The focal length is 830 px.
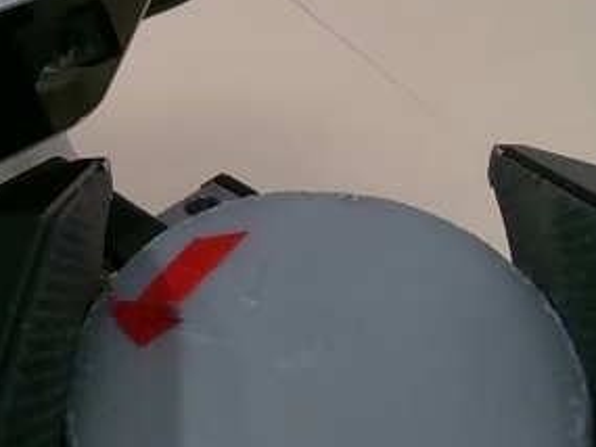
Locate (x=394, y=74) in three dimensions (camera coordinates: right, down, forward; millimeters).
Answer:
(51, -80, 432)

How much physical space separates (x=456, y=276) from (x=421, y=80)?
35.6cm

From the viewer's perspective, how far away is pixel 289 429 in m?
0.072

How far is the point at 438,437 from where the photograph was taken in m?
0.071

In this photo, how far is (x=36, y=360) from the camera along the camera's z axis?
68mm

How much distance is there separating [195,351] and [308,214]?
2.1 cm

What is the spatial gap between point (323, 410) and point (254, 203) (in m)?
0.028

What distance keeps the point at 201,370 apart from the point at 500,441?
0.026 m

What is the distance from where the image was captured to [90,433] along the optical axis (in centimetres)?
7.4

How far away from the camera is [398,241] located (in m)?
0.087

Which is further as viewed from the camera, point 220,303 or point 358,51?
point 358,51

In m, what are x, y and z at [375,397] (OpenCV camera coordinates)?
(0.007, 0.015, 0.074)

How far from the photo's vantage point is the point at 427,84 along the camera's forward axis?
424 mm

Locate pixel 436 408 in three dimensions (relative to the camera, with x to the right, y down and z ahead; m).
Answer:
(0.012, 0.016, 0.073)

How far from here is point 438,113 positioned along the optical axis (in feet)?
1.327

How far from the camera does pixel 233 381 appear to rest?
0.075 metres

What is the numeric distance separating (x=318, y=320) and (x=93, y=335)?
2.2 cm

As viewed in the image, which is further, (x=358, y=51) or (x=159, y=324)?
(x=358, y=51)

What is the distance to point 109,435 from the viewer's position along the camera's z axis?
7.3 centimetres
